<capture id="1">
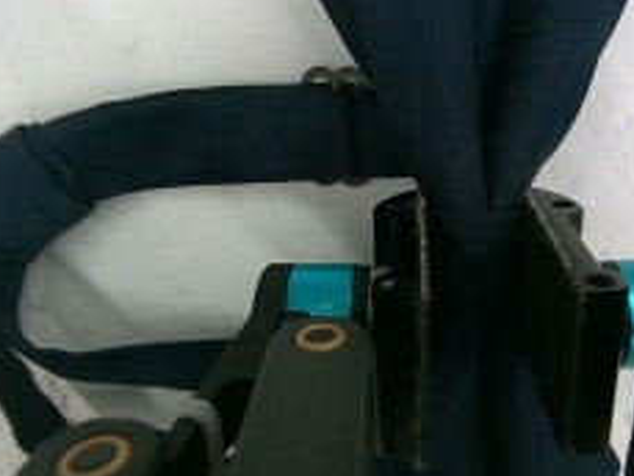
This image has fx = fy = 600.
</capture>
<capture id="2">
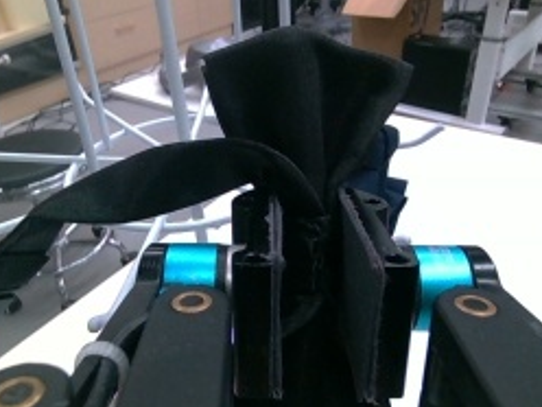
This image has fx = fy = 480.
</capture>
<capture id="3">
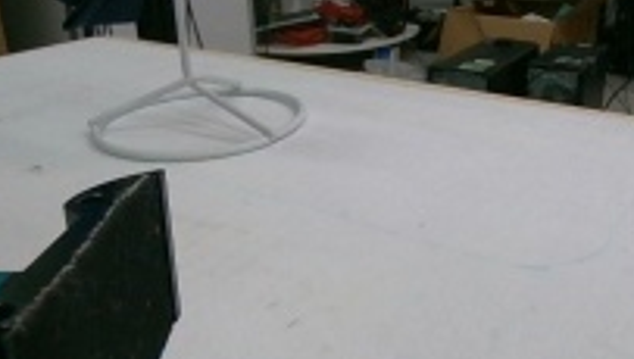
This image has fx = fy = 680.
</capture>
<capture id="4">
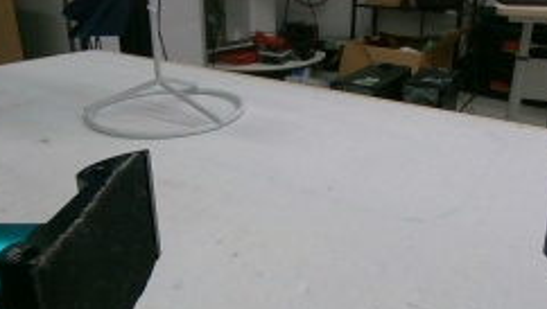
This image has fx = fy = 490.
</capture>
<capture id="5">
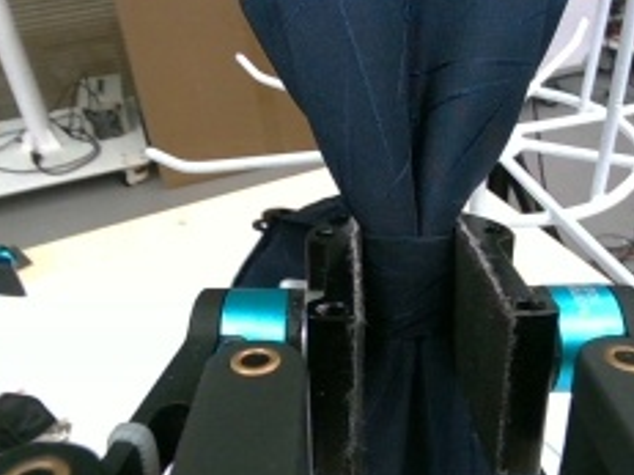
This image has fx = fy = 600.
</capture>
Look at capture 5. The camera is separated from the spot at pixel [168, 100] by 76.2 inches.
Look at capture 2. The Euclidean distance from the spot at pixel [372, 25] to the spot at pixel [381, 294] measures 88.9 inches.
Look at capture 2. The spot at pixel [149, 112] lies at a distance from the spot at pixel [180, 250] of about 96.8 inches.
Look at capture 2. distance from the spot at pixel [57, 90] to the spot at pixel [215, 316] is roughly 112.1 inches
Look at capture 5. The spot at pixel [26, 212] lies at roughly 78.5 inches from the camera.
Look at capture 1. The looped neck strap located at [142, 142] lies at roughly 3.9 inches from the camera.
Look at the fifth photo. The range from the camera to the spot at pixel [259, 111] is 80.2 inches.
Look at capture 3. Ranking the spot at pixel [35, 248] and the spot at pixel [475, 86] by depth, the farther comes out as the spot at pixel [475, 86].
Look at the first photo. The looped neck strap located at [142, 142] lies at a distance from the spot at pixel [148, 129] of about 0.1 inches.
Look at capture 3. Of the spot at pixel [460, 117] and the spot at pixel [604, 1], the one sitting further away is the spot at pixel [604, 1].
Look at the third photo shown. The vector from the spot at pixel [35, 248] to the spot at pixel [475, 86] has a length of 57.1 inches.
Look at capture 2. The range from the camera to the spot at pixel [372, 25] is 84.2 inches.
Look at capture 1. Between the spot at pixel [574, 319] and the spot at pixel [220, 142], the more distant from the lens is the spot at pixel [220, 142].
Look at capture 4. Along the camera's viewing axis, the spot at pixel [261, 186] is 12.0 inches out.
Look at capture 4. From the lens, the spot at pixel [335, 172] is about 12.6 inches away.
